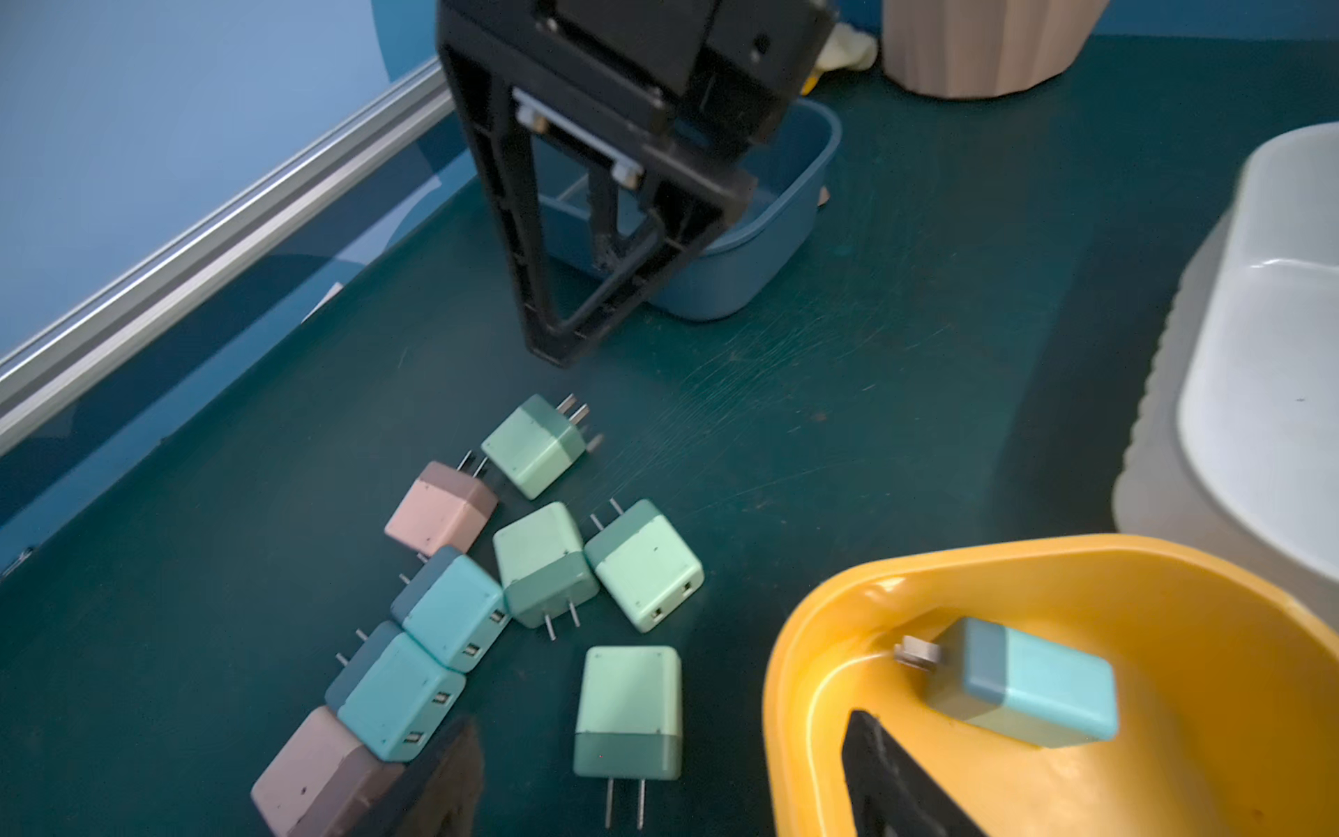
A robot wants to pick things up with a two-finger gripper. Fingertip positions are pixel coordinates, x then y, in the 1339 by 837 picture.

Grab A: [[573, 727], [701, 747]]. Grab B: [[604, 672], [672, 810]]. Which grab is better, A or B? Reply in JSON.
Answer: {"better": "A", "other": "finger_hits_object"}

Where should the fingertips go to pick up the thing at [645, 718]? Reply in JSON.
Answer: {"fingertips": [[568, 711], [711, 714]]}

